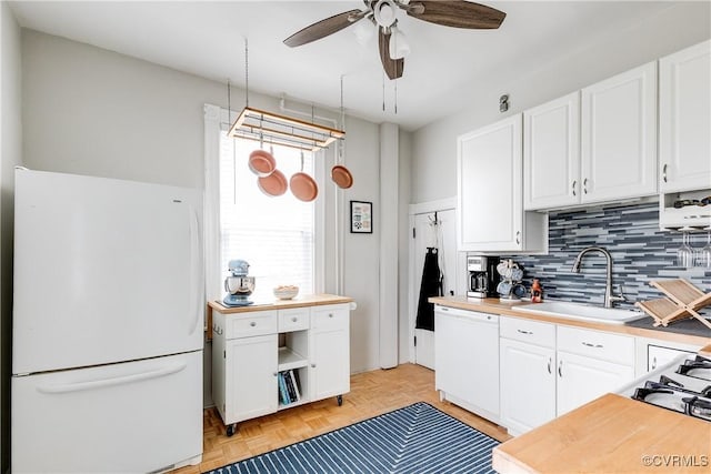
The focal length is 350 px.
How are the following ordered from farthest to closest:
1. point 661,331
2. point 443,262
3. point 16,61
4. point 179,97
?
1. point 443,262
2. point 179,97
3. point 16,61
4. point 661,331

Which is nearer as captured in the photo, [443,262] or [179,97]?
[179,97]

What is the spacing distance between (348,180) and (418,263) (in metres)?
1.74

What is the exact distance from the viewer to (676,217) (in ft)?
6.18

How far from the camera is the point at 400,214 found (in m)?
4.14

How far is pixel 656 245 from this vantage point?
7.29 feet

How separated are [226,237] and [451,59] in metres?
2.35

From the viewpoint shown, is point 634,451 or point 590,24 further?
point 590,24

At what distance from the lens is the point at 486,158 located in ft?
9.59

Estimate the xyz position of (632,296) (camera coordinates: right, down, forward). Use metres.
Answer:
(1.86, 0.40, 2.33)

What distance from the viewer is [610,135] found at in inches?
84.9

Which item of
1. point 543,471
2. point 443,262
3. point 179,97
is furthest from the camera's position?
point 443,262

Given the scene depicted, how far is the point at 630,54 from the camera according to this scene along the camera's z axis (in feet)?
7.73

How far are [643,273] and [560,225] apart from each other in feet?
2.15

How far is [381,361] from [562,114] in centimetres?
293

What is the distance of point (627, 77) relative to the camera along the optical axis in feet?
6.82

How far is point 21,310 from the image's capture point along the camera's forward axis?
1706 millimetres

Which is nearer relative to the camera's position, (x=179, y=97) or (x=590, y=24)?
(x=590, y=24)

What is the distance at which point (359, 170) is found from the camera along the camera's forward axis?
383 cm

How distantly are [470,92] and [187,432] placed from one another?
138 inches

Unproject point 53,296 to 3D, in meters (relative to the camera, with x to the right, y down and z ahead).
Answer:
(-1.53, 0.30, 1.77)

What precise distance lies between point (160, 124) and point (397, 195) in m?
2.44

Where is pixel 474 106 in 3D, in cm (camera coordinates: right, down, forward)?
(120, -131, 348)
